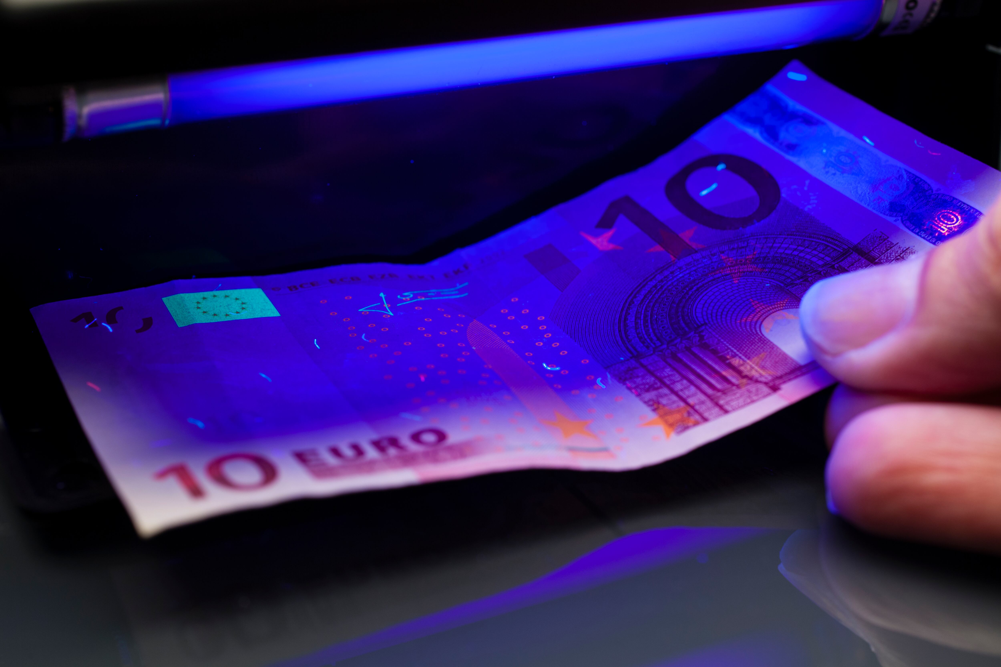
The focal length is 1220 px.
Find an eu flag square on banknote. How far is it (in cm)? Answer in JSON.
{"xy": [219, 306], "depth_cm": 19.7}
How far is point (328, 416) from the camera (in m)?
0.17
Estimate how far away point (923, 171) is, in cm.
21.7
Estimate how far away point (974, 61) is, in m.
0.24
